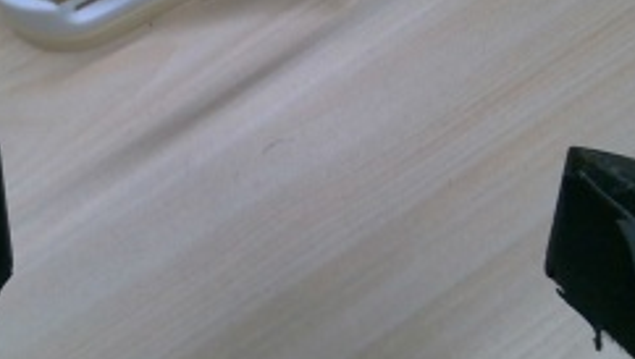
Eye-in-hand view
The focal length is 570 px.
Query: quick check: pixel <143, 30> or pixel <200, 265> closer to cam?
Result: Pixel <200, 265>.
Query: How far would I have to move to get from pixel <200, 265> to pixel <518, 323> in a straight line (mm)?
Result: 101 mm.
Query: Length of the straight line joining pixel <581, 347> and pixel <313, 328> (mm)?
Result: 80 mm.
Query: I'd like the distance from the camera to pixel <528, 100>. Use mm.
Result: 220 mm.
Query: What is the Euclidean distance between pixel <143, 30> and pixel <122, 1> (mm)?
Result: 17 mm.
